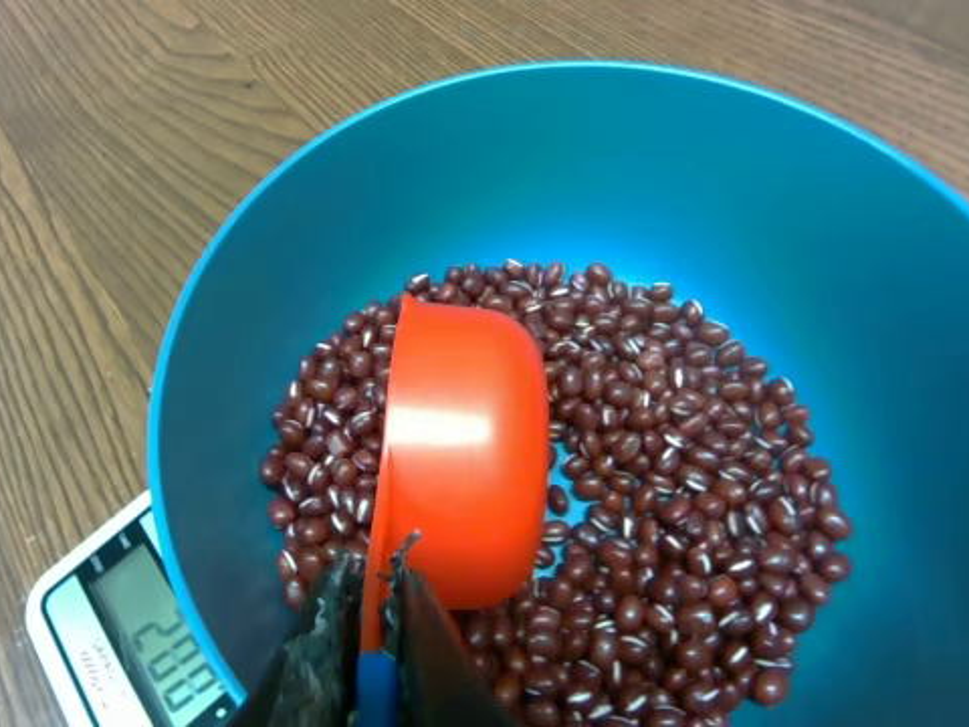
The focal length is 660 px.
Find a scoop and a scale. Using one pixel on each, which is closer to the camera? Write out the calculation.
Scoop: pixel (465, 435), depth ≈ 11.2 cm
Scale: pixel (124, 659), depth ≈ 18.5 cm
Depths: 11.2 < 18.5
Closer: scoop
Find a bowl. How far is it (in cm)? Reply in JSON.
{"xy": [667, 172], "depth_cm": 17.0}
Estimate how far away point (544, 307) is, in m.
0.19
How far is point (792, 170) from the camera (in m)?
0.15
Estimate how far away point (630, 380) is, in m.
0.17
